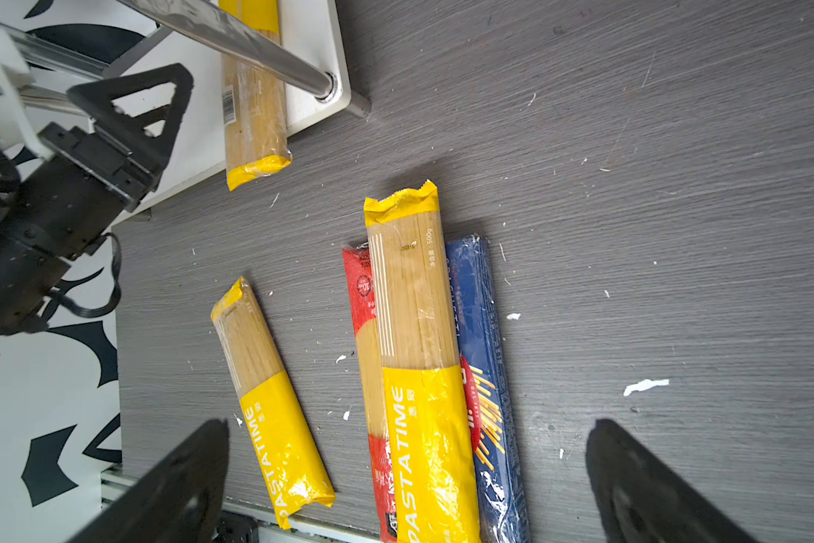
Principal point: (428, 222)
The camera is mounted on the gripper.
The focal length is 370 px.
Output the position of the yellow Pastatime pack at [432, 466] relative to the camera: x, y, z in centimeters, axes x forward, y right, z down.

32.2, 1.2, 19.6

